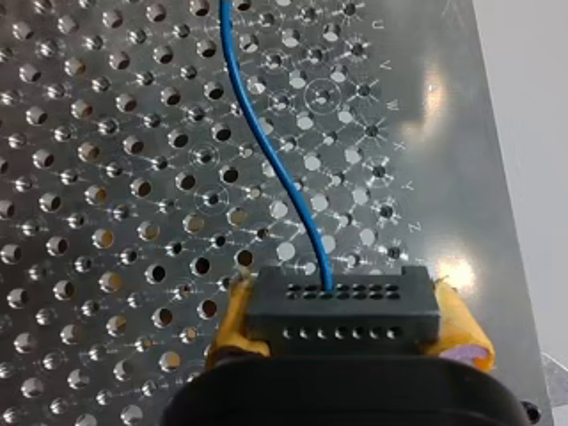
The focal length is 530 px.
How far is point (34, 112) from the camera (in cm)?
24.4
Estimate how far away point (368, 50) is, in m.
0.260
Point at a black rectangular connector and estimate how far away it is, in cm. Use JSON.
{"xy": [371, 318], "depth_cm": 11.0}
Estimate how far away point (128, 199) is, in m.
0.245
